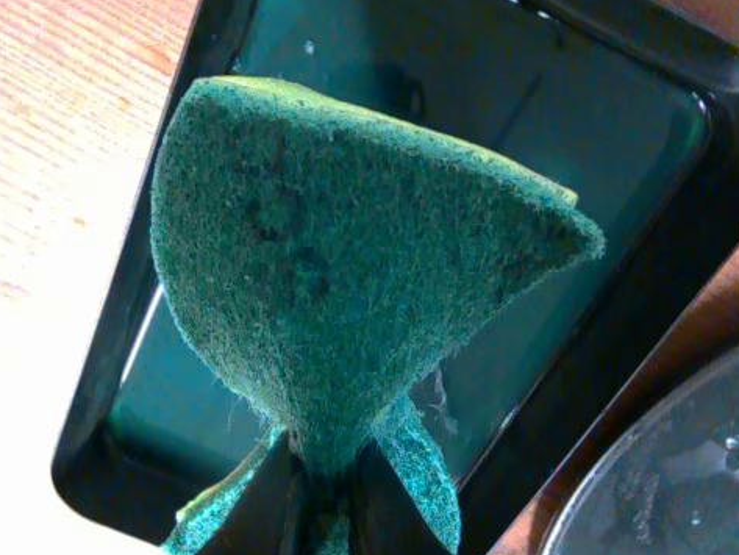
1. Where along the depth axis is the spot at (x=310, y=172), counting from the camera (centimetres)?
7.2 centimetres
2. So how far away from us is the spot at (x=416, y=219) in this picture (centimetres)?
7.5 centimetres
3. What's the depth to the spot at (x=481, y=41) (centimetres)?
18.7 centimetres
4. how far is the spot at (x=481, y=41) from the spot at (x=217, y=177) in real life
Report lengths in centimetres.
14.7 centimetres
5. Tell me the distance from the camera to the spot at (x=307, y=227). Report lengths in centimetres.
7.4 centimetres
